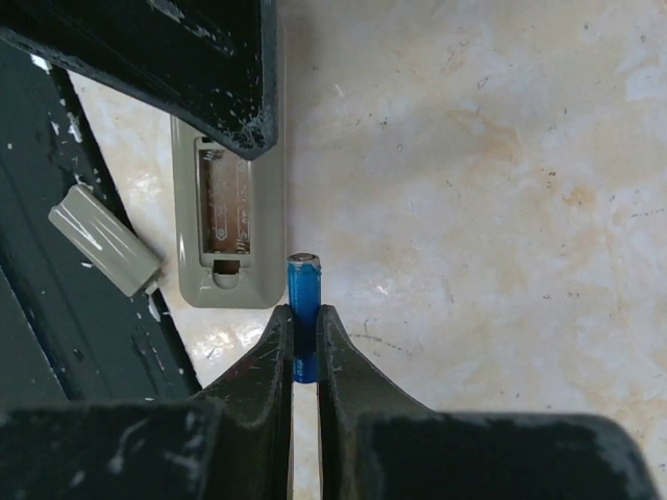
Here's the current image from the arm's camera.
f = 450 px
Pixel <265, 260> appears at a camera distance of 20.2 centimetres.
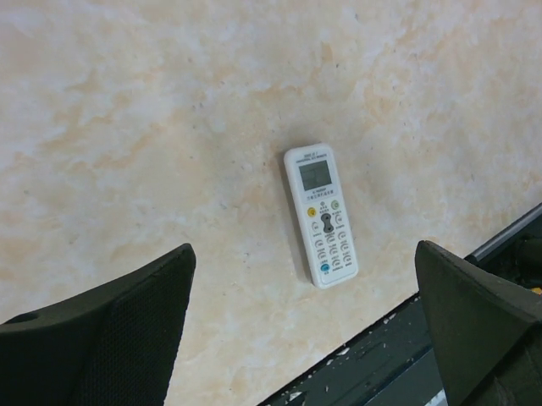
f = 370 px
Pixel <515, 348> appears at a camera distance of 7.5 centimetres.
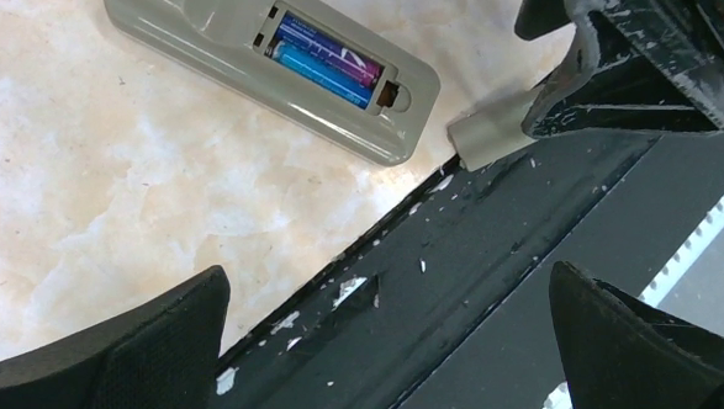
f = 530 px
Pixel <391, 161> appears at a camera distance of 22.5 centimetres.
